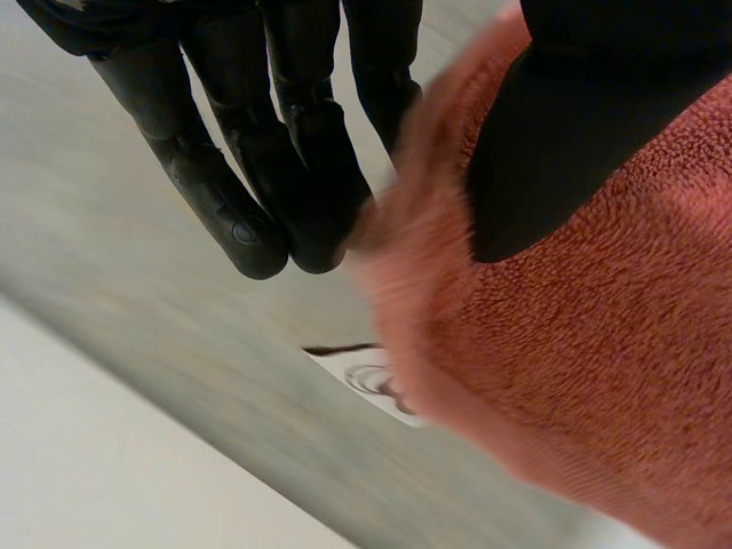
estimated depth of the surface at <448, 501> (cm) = 51.8
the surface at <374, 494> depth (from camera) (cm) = 52.8
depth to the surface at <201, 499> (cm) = 51.3
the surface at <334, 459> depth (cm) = 52.9
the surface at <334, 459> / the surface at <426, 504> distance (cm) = 11.9
